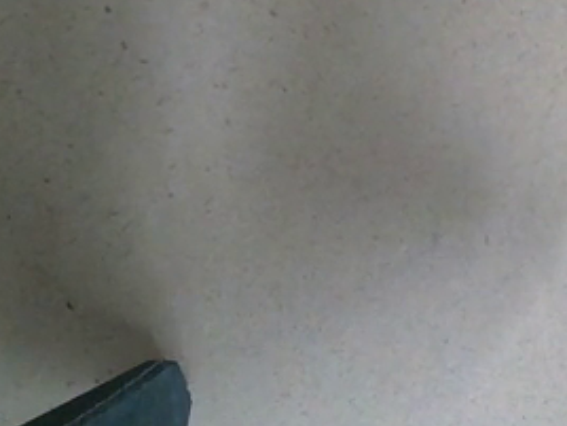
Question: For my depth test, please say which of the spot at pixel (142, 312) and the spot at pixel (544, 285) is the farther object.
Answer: The spot at pixel (544, 285)

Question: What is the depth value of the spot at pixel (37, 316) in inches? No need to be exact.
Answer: 6 inches

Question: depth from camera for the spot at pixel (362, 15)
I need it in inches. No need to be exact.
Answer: 6 inches

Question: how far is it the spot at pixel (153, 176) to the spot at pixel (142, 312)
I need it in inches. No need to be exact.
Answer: 1 inch

